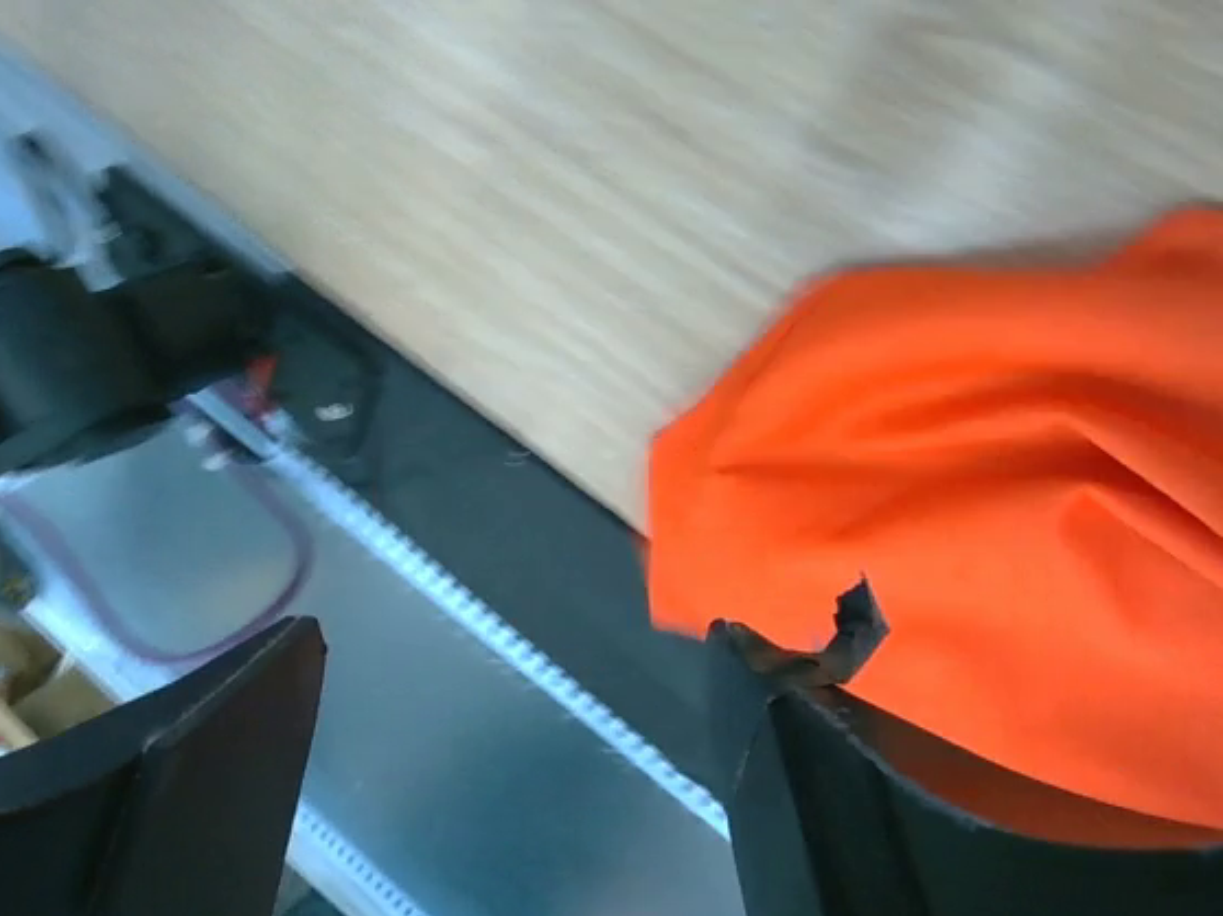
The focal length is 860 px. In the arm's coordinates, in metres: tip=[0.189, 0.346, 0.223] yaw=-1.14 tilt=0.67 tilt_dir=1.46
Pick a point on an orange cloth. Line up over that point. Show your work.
Orange cloth: pixel (991, 439)
Going straight down, the gripper lands at: (851, 325)
Error right in the picture ≈ 0.052 m
Error up in the picture ≈ -0.028 m
Picture right, in the arm's axes = (cos(yaw), sin(yaw)) = (cos(-1.14), sin(-1.14)) = (0.418, -0.909)
Picture up, in the arm's axes = (-sin(yaw), cos(yaw)) = (0.909, 0.418)
Move = error right · picture right + error up · picture up = 0.052 · (0.418, -0.909) + (-0.028) · (0.909, 0.418) = (-0.004, -0.059) m
New position = tip + move = (0.189, 0.346) + (-0.004, -0.059) = (0.185, 0.287) m
Length of the move = √((-0.004)² + (-0.059)²) = 0.059 m
Already lined up (within 0.02 m)? 0.059 ≥ 0.02, so no
